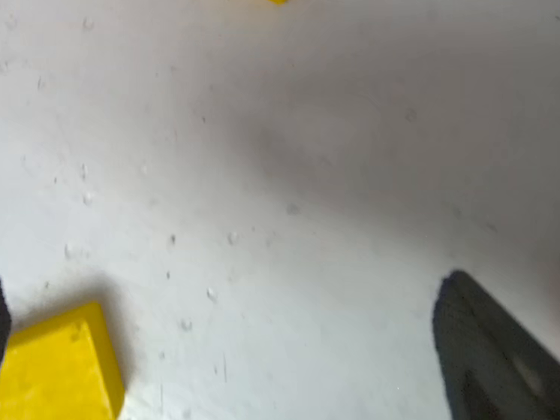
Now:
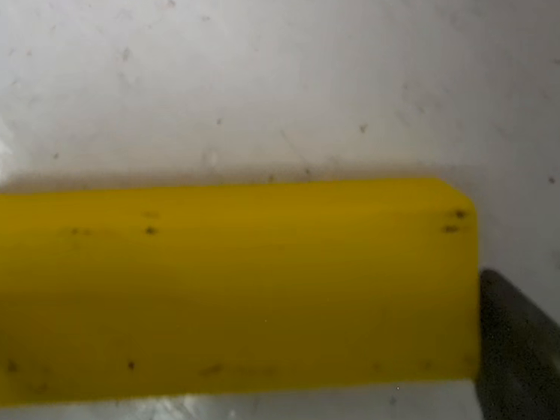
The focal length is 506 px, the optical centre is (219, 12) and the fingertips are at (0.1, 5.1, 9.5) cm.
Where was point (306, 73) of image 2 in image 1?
[6, 262]
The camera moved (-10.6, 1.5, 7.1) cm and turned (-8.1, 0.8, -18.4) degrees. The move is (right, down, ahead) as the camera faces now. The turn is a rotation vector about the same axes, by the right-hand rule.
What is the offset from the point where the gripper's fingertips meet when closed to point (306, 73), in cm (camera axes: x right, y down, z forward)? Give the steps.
Same point in image 1: (6, 262)
Lens distortion: small
Without the rotation = (6, 262) rotated by (8.1, -0.8, 18.4) degrees = (-46, 105)
Parallax in x = -46 - 306 = -352 px
Pixels from centre = -46 - 219 = -265 px
Depth = (focal length × move right - pixels from centre × move ahead) / parallax = (506 × (-10.6) - (-265) × 7.1) / (-352) = (-5363.6 - (-1881.5)) / (-352) = -3482.1 / (-352) = 9.9 cm
Right of the camera = (x - centre x) × depth / focal length = (306 - 219) × 9.9 / 506 = 1.7 cm
Down from the camera = (y - centre y) × depth / focal length = (73 - 12) × 9.9 / 506 = 1.2 cm
From the fingertips = (right, down, depth) - fingertips = (1.7, 1.2, 9.9) - (0.1, 5.1, 9.5) = (1.6, -3.9, 0.4) cm
Would the fingertips close on that exact spot? no
